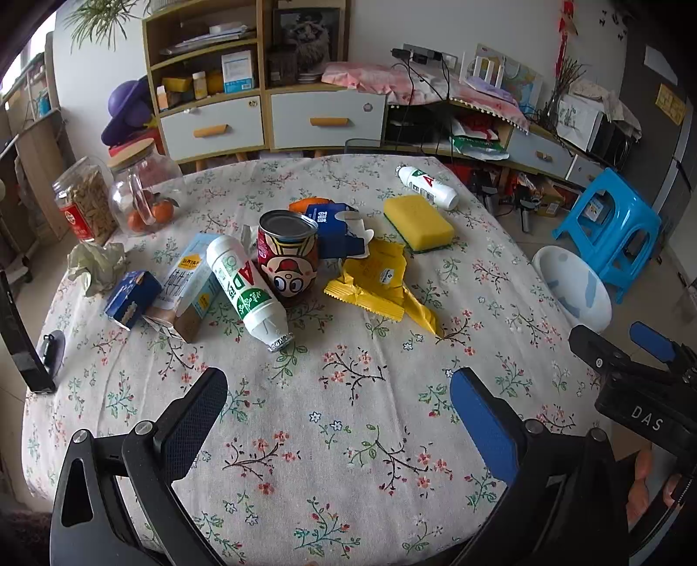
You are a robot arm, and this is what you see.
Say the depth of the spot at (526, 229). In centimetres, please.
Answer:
84.2 centimetres
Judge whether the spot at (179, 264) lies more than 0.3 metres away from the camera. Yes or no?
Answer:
no
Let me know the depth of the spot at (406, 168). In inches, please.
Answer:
14.6 inches
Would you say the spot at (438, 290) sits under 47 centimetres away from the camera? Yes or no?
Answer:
yes
